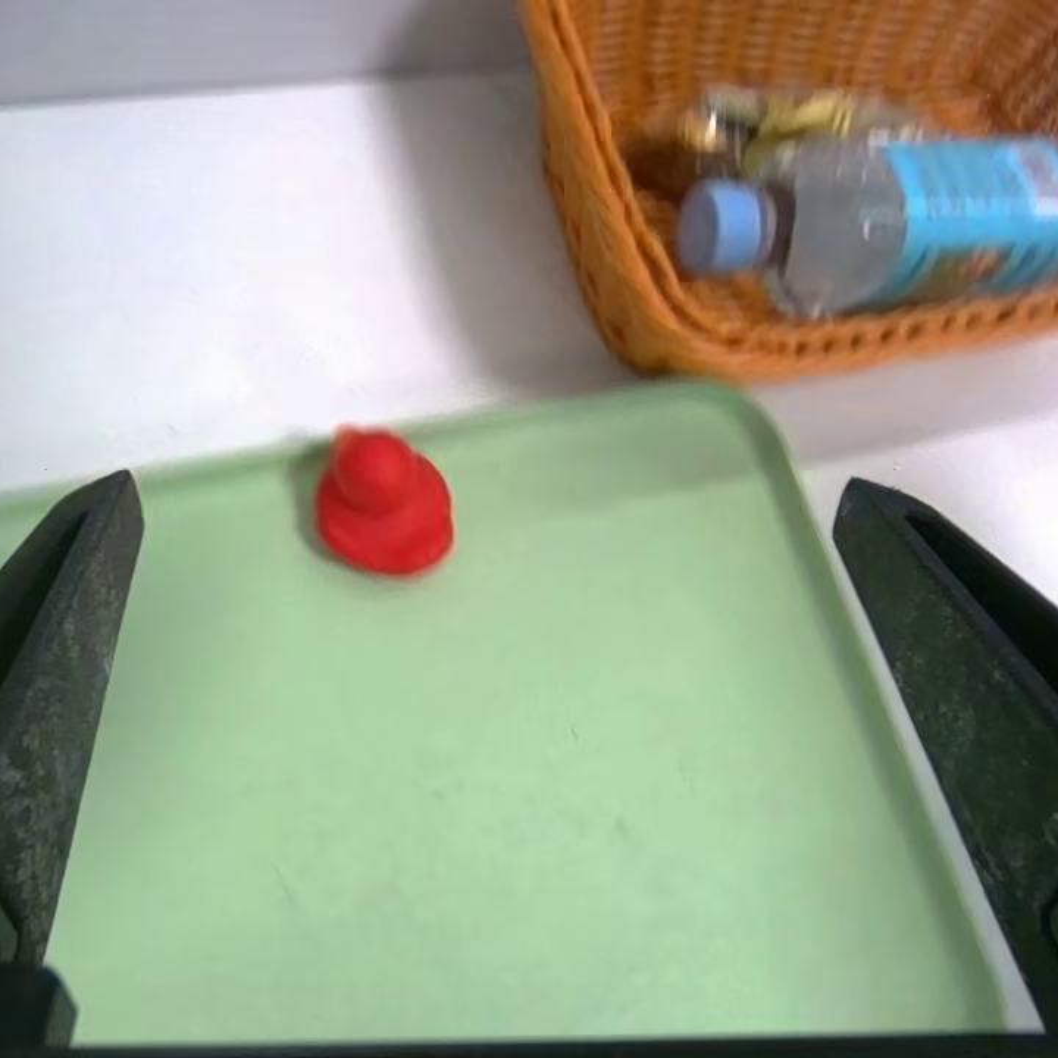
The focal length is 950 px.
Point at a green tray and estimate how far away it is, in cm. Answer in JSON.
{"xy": [504, 798], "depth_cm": 31.4}
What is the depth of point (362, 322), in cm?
36.6
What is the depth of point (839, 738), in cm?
34.2
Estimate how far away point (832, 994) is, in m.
0.311
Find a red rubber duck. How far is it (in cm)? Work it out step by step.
Position in the image: (387, 531)
Endpoints: (322, 483), (451, 526)
Apparent size = √((451 − 322)² + (526 − 483)²) = 136 px
Actual size ≈ 4.6 cm
Depth = focal length × actual size / apparent size = 950 × 4.6 / 136 = 32.1 cm
